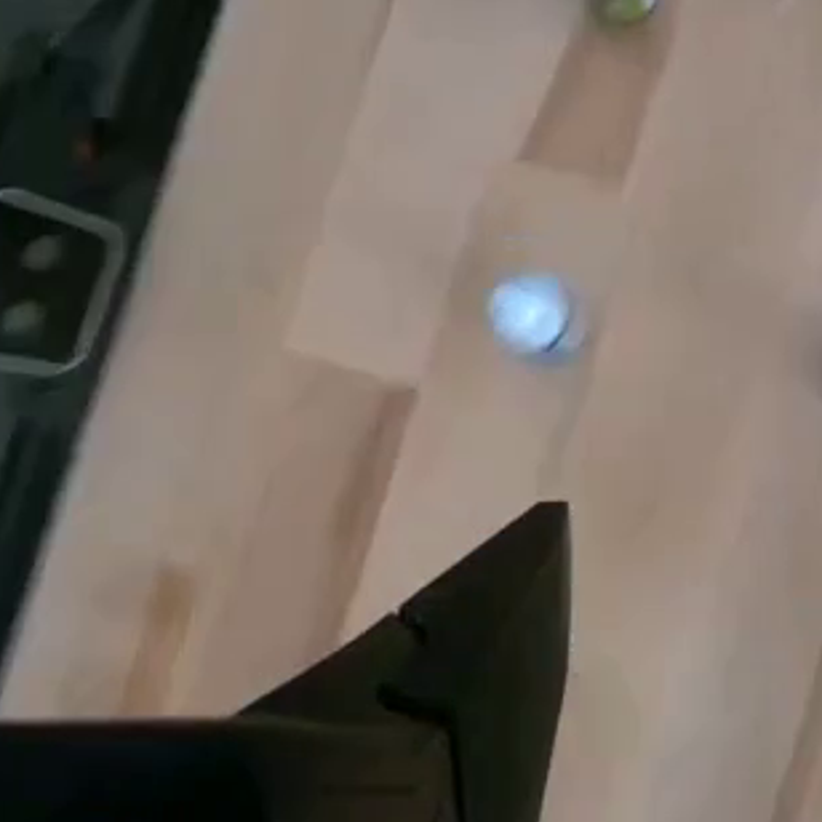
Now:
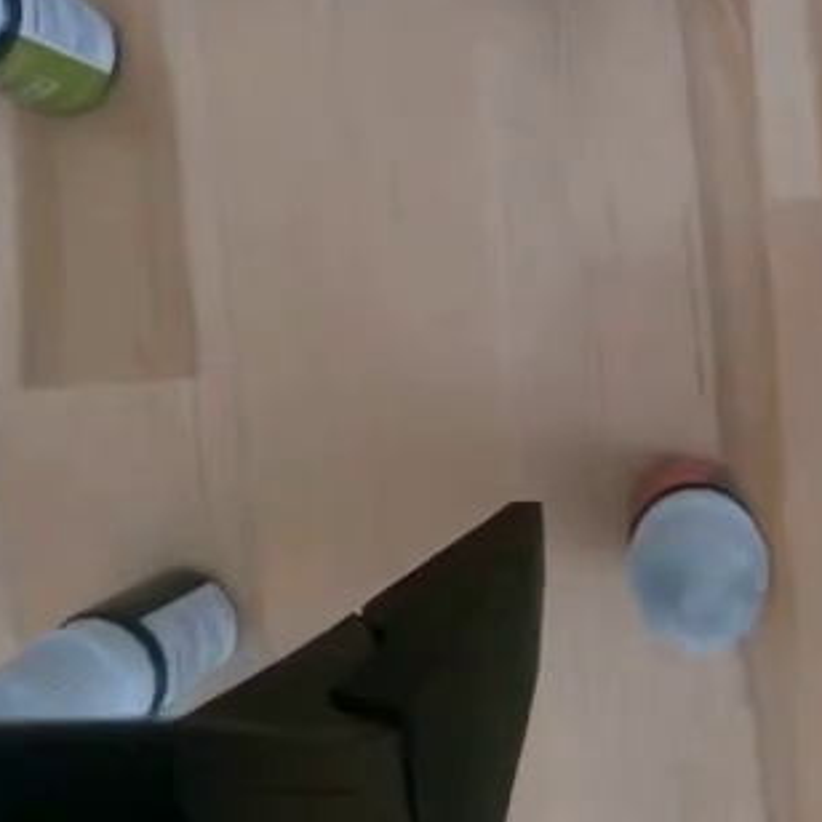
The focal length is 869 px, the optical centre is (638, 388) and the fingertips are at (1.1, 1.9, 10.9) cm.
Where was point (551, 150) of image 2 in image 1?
out of view
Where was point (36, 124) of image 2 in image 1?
[593, 23]
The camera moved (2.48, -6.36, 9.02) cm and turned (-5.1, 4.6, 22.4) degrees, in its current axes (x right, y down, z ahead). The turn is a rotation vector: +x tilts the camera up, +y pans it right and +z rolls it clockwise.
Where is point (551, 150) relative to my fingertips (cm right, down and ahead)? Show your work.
In image 1: out of view, so can't triangulate
Estimated depth ~ 13.8 cm
Right of the camera = (x - centre x) * depth / focal length = (551 - 638) * 13.8 / 869 = -1.4 cm
Down from the camera = (y - centre y) * depth / focal length = (150 - 388) * 13.8 / 869 = -3.8 cm
Offset = (right, down, depth) - fingertips = (-1.4, -3.8, 13.8) - (1.1, 1.9, 10.9) = (-2.5, -5.7, 2.9) cm
Is that point where the fingertips would close? no
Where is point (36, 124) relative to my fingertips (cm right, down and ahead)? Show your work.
In image 1: (593, 23)
Lens distortion: small
Corrected for the turn = (593, 23) rotated by (5.1, -4.6, -22.4) degrees = (362, -14)
Shift in x = 362 - 36 = 326 px
Pixels from centre = 362 - 638 = -276 px
Depth = (focal length * move right - pixels from centre * move ahead) / shift = (869 * 2.48 - (-276) * 9.02) / 326 = (2155.12 - (-2489.52)) / 326 = 4644.64 / 326 = 14.2 cm
Right of the camera = (x - centre x) * depth / focal length = (36 - 638) * 14.2 / 869 = -9.8 cm
Down from the camera = (y - centre y) * depth / focal length = (124 - 388) * 14.2 / 869 = -4.3 cm
Offset = (right, down, depth) - fingertips = (-9.8, -4.3, 14.2) - (1.1, 1.9, 10.9) = (-10.9, -6.2, 3.3) cm
Is that point where the fingertips would close? no
